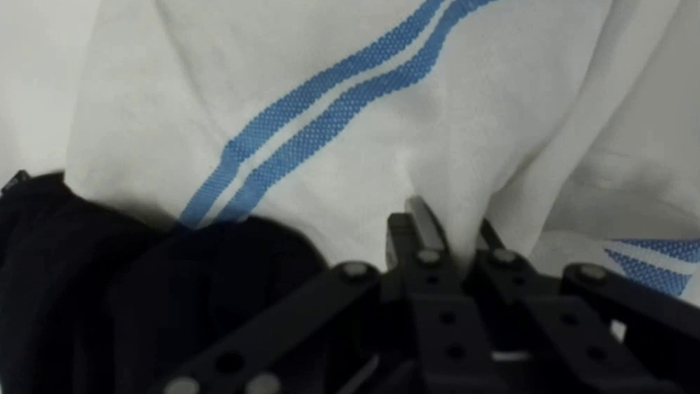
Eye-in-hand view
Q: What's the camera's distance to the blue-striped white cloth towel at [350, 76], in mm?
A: It's about 202 mm away.
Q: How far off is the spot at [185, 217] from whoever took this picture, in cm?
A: The depth is 27.0 cm.
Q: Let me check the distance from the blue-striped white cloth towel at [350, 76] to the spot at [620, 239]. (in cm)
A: Looks like 12.0 cm.
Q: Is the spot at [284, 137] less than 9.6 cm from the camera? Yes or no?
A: no
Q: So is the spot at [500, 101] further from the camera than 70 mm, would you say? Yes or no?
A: yes
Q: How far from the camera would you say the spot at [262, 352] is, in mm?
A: 94 mm from the camera.
